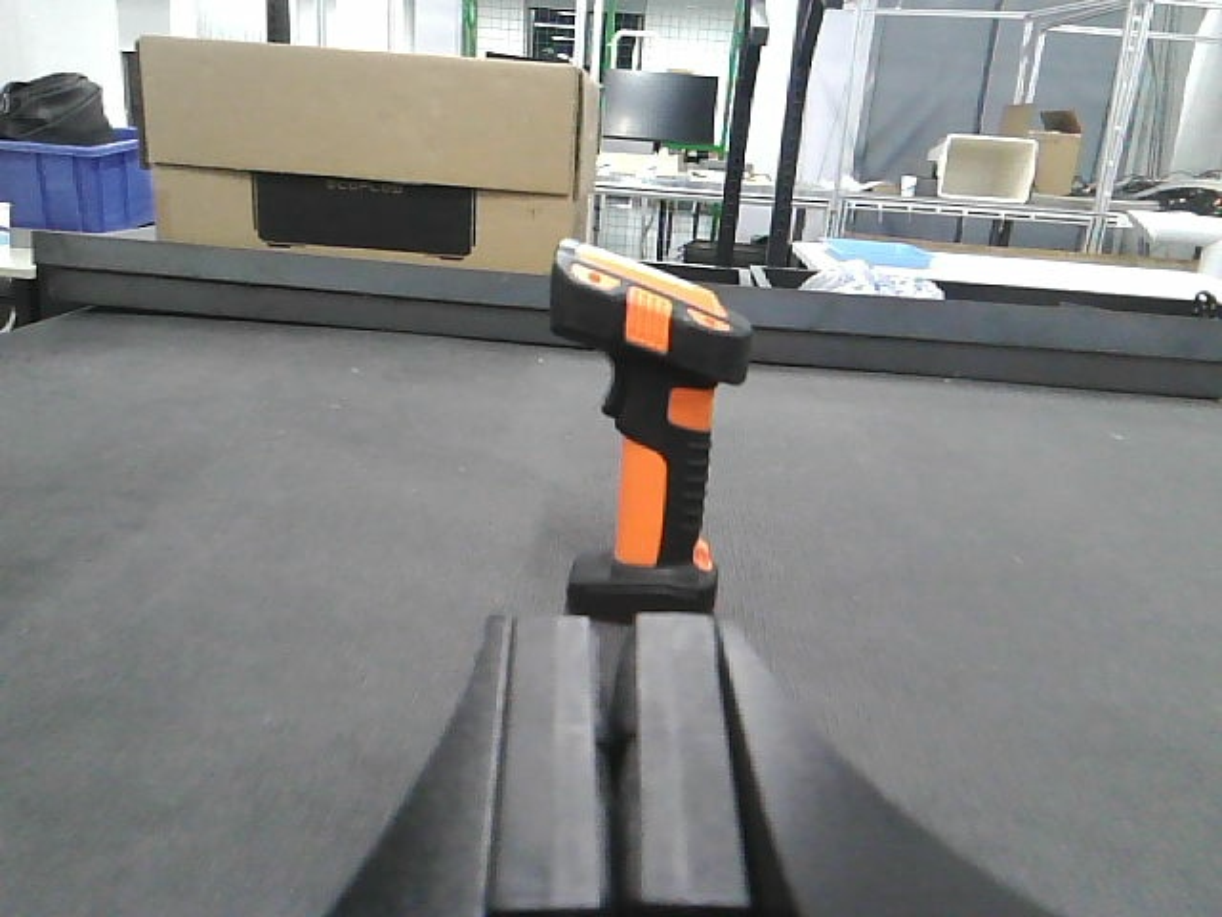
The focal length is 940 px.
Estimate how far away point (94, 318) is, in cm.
103.2
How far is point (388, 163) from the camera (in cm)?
101.7
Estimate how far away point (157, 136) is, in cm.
101.2
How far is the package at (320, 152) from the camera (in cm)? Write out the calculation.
Physical size ~ 47.9 cm
Opposite edges: (145, 140), (592, 171)
Apparent size = sqrt((592 - 145)**2 + (171 - 140)**2) = 448 px
Depth = focal length * physical size / apparent size = 940 * 47.9 / 448 = 100.5 cm
